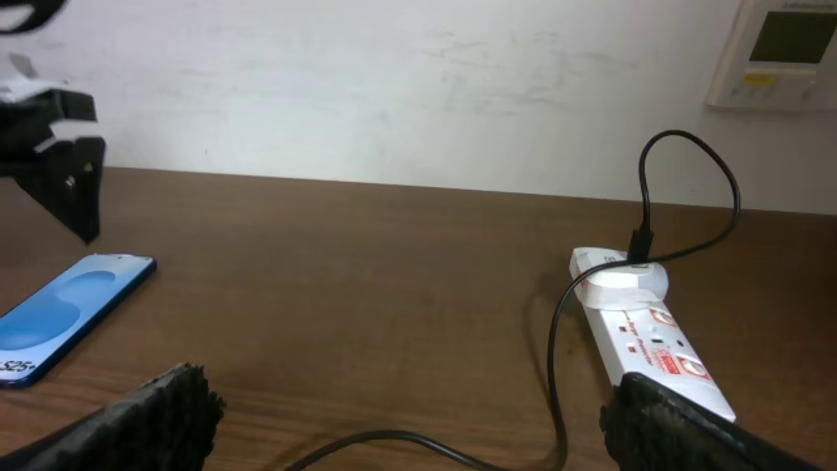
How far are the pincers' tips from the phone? 15.1 in
